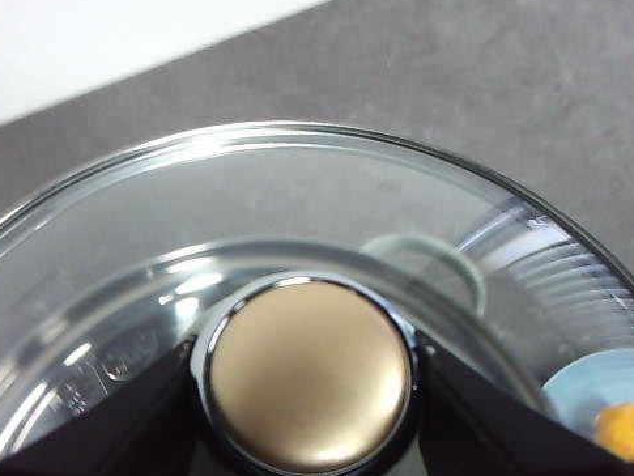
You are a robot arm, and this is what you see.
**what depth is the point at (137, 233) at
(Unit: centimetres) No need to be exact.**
Roughly 18 centimetres.

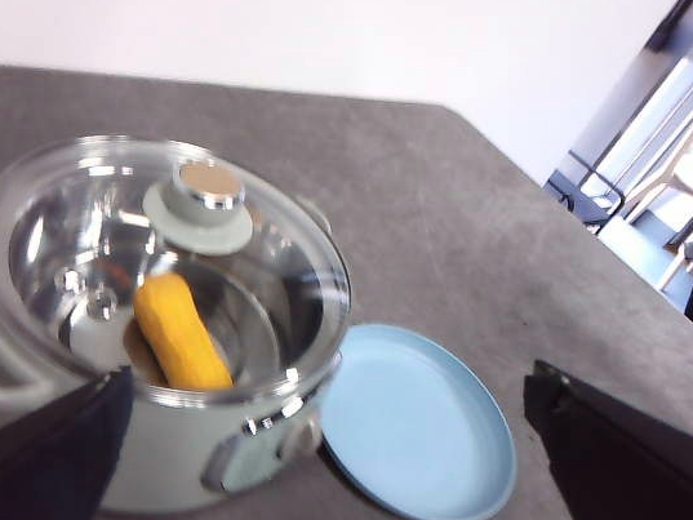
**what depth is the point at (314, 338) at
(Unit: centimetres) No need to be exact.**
Roughly 39 centimetres.

